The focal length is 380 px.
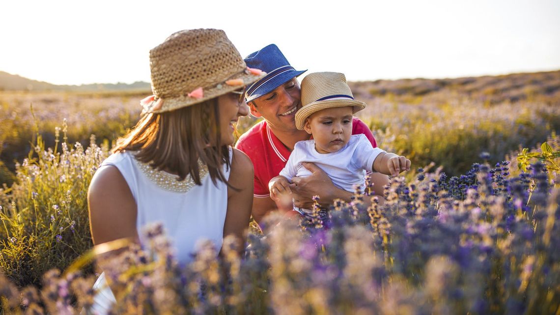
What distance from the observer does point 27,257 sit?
117 inches

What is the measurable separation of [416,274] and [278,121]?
212 centimetres

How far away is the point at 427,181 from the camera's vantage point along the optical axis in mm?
2803

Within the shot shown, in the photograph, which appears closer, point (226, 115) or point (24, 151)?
point (226, 115)

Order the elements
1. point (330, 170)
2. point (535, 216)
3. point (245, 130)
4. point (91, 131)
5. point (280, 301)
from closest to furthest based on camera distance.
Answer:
point (280, 301) → point (535, 216) → point (330, 170) → point (245, 130) → point (91, 131)

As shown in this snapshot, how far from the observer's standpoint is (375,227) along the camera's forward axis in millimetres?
1753

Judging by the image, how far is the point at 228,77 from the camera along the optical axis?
2.06 metres

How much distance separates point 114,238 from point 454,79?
36.1m

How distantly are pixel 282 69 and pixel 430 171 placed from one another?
4.21m

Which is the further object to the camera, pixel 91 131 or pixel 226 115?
pixel 91 131

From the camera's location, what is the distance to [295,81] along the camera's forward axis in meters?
3.41

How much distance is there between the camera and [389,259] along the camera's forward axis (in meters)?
1.54

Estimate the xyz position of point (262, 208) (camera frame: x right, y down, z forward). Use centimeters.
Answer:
(-16, 47, 354)

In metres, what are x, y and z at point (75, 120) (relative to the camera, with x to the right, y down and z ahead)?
(-4.64, -0.84, 8.66)

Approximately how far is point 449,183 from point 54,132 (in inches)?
308

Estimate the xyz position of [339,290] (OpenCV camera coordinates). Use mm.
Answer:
(130, 292, 840)

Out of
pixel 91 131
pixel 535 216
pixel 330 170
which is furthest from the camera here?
pixel 91 131

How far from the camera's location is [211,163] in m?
2.15

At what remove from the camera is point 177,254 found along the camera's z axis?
209 cm

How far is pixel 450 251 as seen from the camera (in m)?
1.12

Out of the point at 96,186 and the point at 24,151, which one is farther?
the point at 24,151

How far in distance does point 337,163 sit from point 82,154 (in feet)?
8.07

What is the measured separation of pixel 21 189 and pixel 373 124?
21.5 feet
